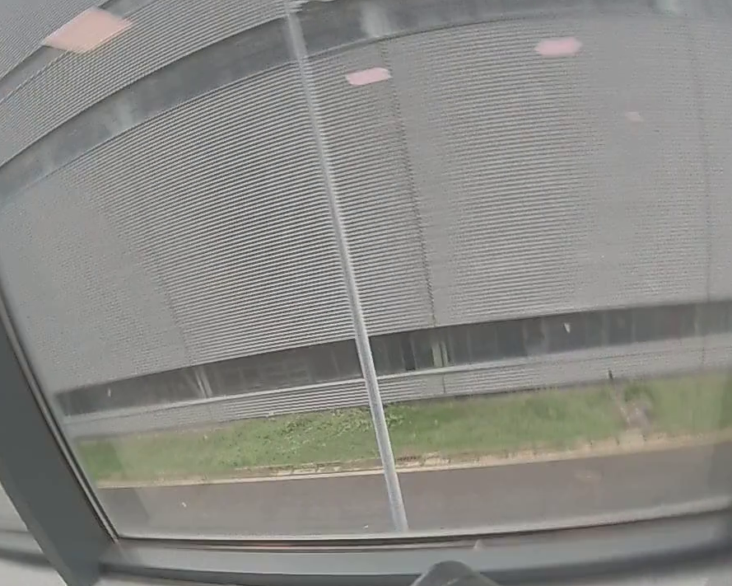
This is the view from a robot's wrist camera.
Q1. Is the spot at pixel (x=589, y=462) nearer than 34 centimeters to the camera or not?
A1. nope

